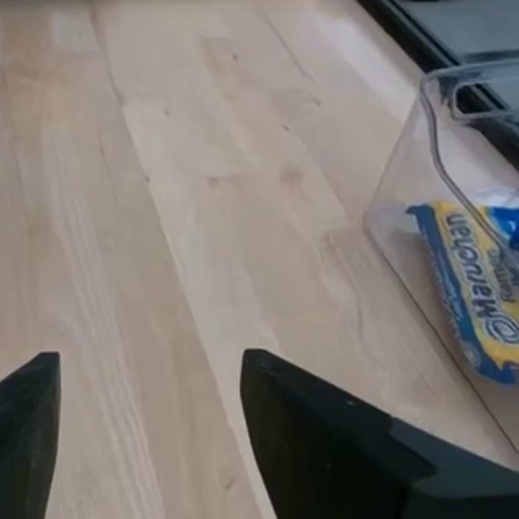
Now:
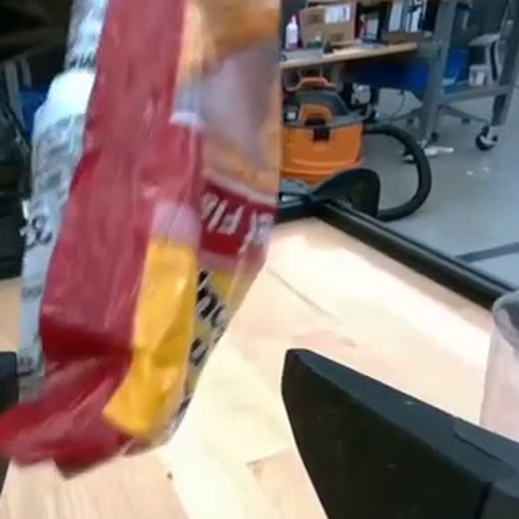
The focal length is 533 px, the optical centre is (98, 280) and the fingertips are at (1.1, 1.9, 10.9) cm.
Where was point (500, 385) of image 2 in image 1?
[403, 138]
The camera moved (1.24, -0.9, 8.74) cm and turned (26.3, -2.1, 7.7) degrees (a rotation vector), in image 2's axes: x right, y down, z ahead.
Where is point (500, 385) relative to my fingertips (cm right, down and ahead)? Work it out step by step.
Match in image 1: (403, 138)
Lens distortion: small
Without the rotation = (403, 138) rotated by (-26.3, 2.1, -7.7) degrees = (414, 345)
Disparity in x = 414 - 500 = -86 px
Pixels from centre = 414 - 98 = 316 px
Depth = (focal length * move right - pixels from centre * move ahead) / disparity = (533 * 1.24 - 316 * 8.74) / (-86) = (660.92 - 2761.84) / (-86) = -2100.92 / (-86) = 24.4 cm
Right of the camera ~ 18.6 cm
Down from the camera ~ 4.9 cm
Offset = (right, down, depth) - fingertips = (18.6, 4.9, 24.4) - (1.1, 1.9, 10.9) = (17.5, 3.0, 13.5) cm
Would the fingertips close on that exact spot? no
